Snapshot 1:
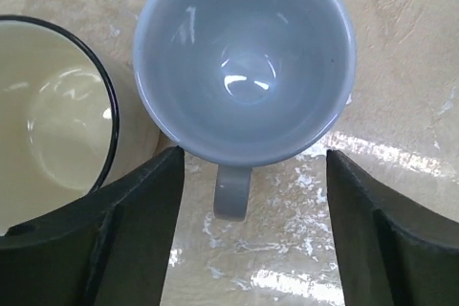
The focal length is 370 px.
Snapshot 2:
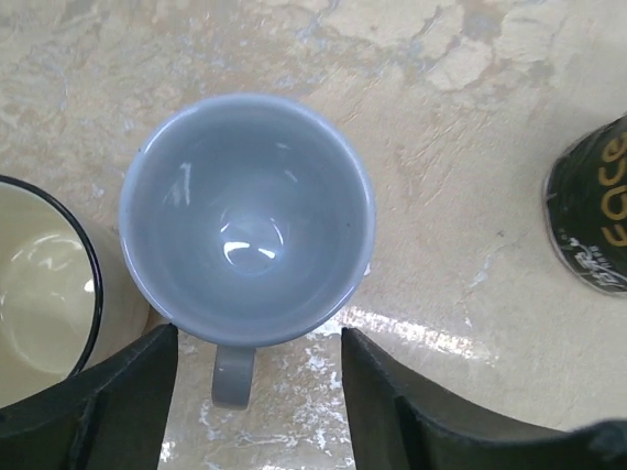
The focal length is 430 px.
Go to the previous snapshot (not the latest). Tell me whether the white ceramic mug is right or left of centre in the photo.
left

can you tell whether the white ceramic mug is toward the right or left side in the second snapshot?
left

